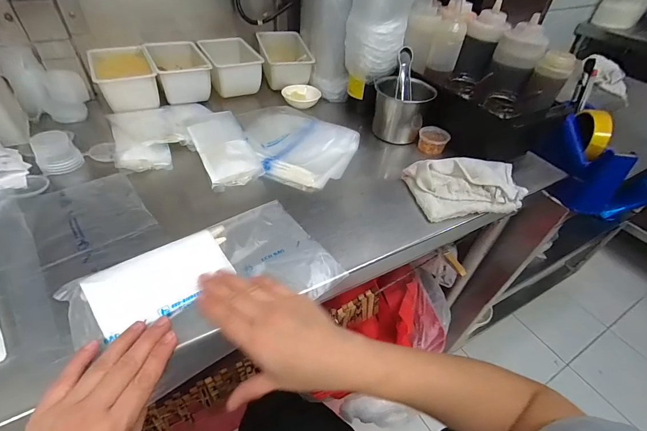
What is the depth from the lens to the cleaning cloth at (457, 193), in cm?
45.5
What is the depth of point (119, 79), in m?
0.51
